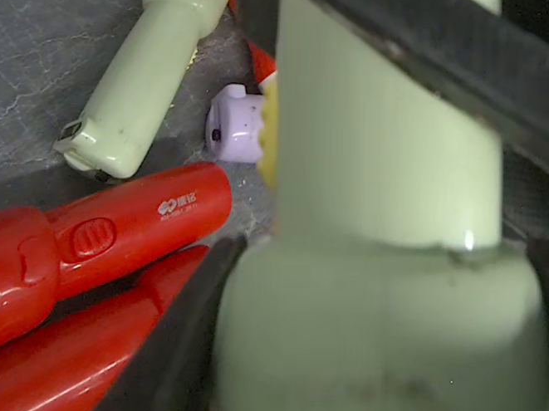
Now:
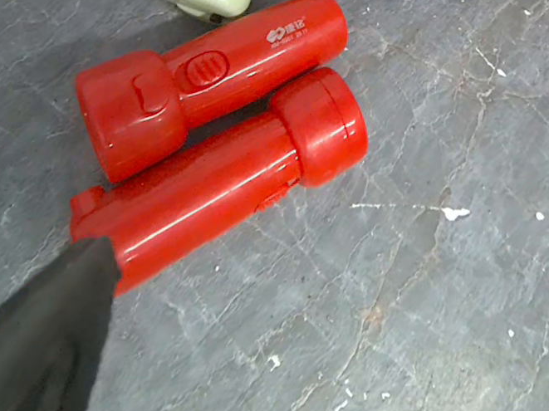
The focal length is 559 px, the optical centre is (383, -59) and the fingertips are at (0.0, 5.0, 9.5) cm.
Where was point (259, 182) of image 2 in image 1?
[117, 372]
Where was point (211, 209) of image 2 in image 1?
[61, 402]
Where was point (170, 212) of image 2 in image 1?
[17, 403]
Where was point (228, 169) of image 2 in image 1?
[90, 355]
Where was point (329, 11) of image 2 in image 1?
[217, 185]
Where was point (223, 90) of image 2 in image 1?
[102, 262]
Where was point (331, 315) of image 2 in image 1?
out of view
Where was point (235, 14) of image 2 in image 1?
[124, 176]
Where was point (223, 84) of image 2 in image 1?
[104, 255]
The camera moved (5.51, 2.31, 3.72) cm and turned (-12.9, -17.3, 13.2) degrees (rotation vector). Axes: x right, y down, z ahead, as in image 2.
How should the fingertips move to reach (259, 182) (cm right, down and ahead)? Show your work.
Match in image 1: (117, 372)
Lens distortion: small
With the camera's turn undone = (117, 372) rotated by (12.9, 17.3, -13.2) degrees = (393, 201)
Shift in x = 393 - 259 = 134 px
Pixels from centre = 393 - 383 = 10 px
Depth = (focal length * move right - pixels from centre * move ahead) / shift = (559 * 5.51 - 10 * 3.72) / 134 = (3080.09 - 37.2) / 134 = 3042.89 / 134 = 22.7 cm
Right of the camera: about -5.0 cm
Down from the camera: about 9.2 cm
Offset = (right, down, depth) - fingertips = (-5.0, 9.2, 22.7) - (0.0, 5.0, 9.5) = (-5.0, 4.2, 13.2) cm
Between the fingers? no
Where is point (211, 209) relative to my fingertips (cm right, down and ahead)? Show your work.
Match in image 1: (61, 402)
Lens distortion: small
With the camera's turn undone = (61, 402) rotated by (12.9, 17.3, -13.2) degrees = (358, 224)
Shift in x = 358 - 211 = 147 px
Pixels from centre = 358 - 383 = -25 px
Depth = (focal length * move right - pixels from centre * move ahead) / shift = (559 * 5.51 - (-25) * 3.72) / 147 = (3080.09 - (-93)) / 147 = 3173.09 / 147 = 21.6 cm
Right of the camera: about -6.7 cm
Down from the camera: about 9.7 cm
Offset = (right, down, depth) - fingertips = (-6.7, 9.7, 21.6) - (0.0, 5.0, 9.5) = (-6.7, 4.7, 12.1) cm
Between the fingers? no
